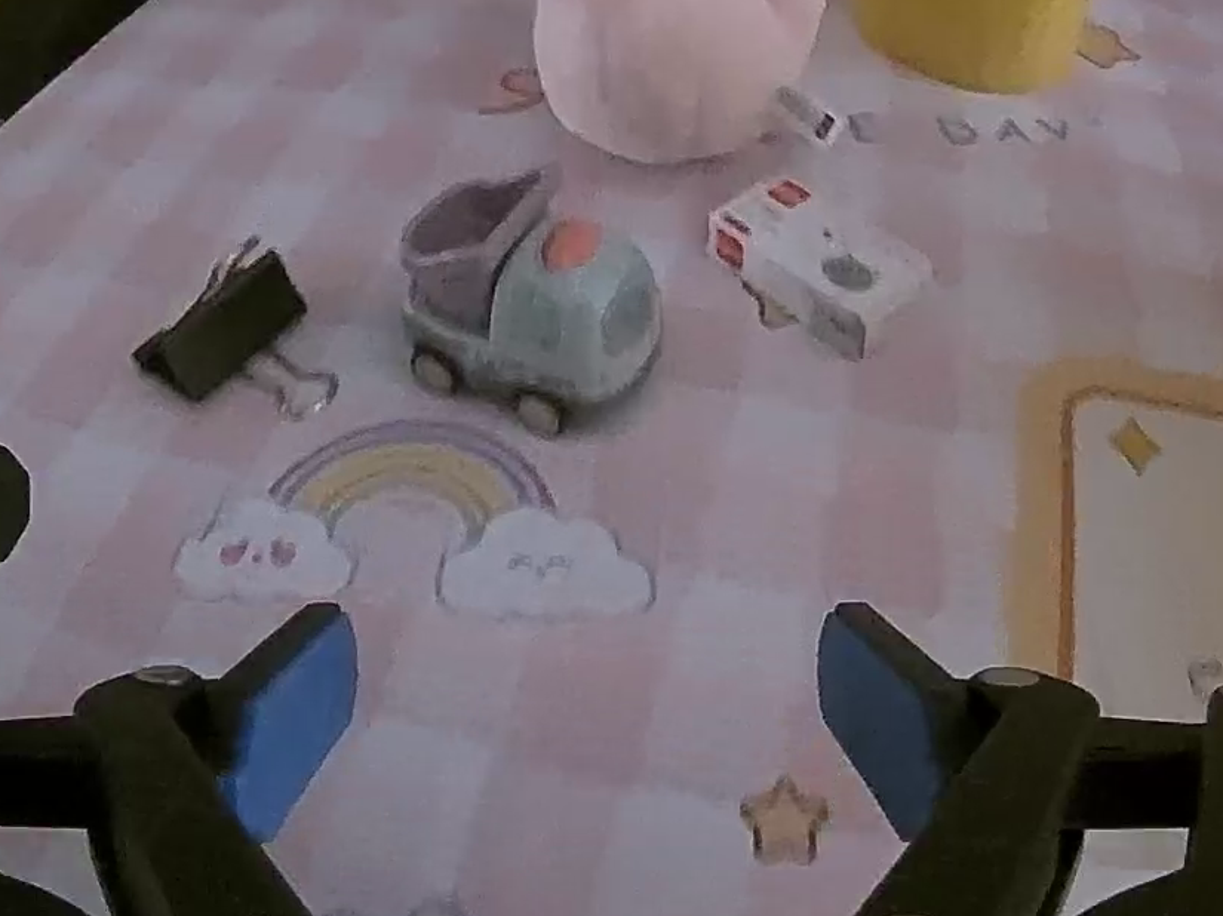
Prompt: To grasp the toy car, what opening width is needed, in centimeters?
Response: About 5.9 centimeters

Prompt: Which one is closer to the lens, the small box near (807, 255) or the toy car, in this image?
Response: The toy car

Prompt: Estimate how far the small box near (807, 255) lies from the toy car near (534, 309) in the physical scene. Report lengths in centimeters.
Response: About 7.8 centimeters

